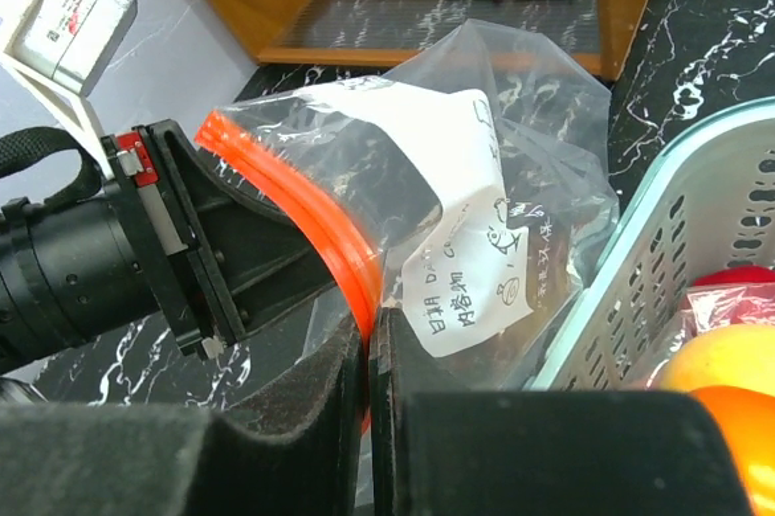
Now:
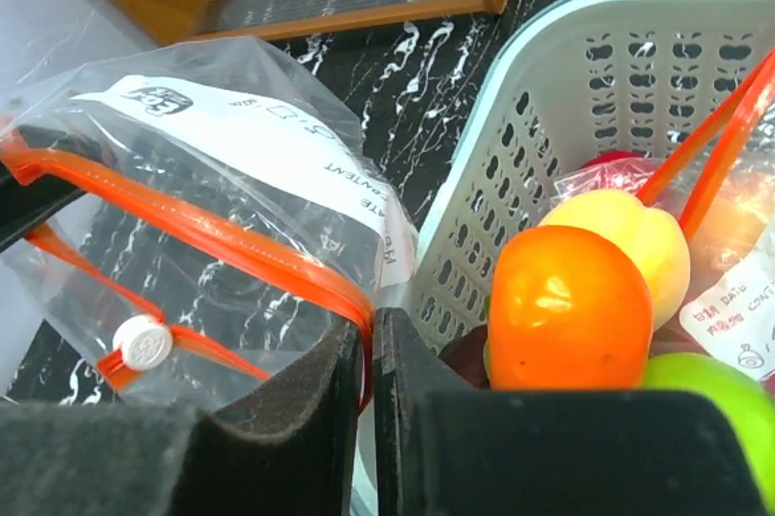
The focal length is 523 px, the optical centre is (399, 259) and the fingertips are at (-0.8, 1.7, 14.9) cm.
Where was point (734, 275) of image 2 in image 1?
out of view
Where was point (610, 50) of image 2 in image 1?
out of view
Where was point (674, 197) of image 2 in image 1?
out of view
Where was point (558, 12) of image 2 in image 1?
[743, 117]
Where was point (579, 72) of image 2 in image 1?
[743, 181]
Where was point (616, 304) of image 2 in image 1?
out of view
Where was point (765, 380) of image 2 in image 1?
out of view
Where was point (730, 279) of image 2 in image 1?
out of view
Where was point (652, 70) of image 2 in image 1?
out of view
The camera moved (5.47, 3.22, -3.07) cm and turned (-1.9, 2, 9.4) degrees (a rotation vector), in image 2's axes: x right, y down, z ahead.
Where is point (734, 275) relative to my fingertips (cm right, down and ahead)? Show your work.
In image 1: out of view, so can't triangulate
Depth: about 26.5 cm
Right of the camera: about 17.2 cm
Down from the camera: about 0.9 cm
From the fingertips = (right, down, depth) - fingertips = (17.2, 0.9, 26.5) - (-0.8, 1.7, 14.9) = (18.0, -0.8, 11.6) cm
Would closing now pinch that exact spot? no
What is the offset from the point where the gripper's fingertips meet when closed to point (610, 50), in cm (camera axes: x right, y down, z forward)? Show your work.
In image 1: out of view, so can't triangulate
Depth: about 29.1 cm
Right of the camera = (x - centre x) * depth / focal length = (610 - 399) * 29.1 / 523 = 11.7 cm
Down from the camera = (y - centre y) * depth / focal length = (50 - 259) * 29.1 / 523 = -11.6 cm
From the fingertips = (right, down, depth) - fingertips = (11.7, -11.6, 29.1) - (-0.8, 1.7, 14.9) = (12.5, -13.3, 14.2) cm
Would closing now pinch that exact spot? no
